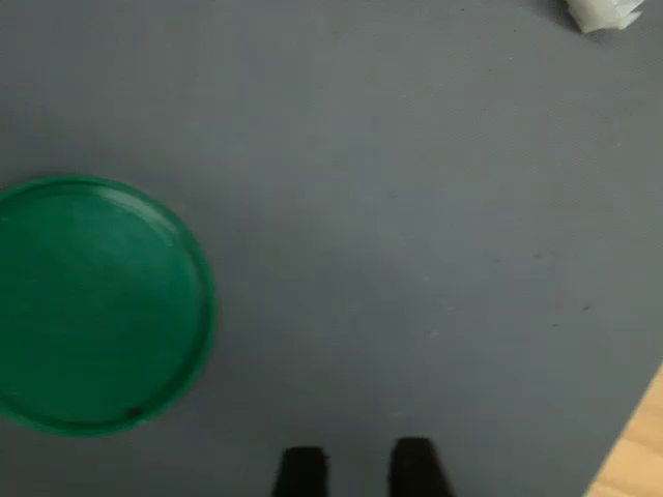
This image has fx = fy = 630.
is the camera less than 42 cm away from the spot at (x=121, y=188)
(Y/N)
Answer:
Y
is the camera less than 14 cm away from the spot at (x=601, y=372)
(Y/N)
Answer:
N
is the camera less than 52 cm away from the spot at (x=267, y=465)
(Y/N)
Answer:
Y
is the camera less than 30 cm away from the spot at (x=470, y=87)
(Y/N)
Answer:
Y
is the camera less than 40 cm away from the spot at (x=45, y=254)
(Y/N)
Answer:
Y
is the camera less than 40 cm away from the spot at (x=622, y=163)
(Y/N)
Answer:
Y
